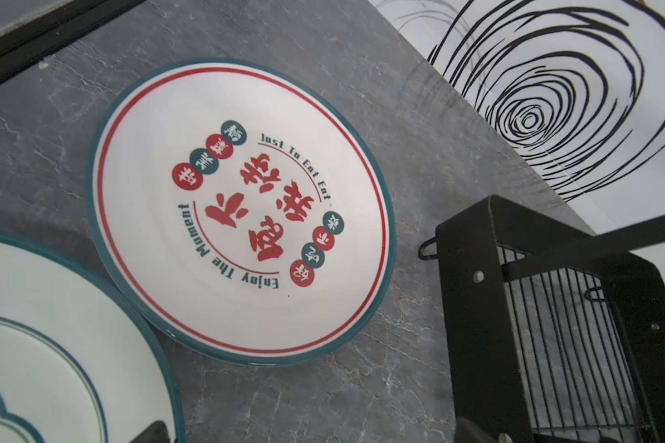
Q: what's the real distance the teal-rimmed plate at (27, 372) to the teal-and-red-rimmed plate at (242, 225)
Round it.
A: about 13 cm
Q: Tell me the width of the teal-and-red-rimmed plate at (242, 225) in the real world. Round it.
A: about 20 cm
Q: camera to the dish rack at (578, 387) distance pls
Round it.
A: about 32 cm
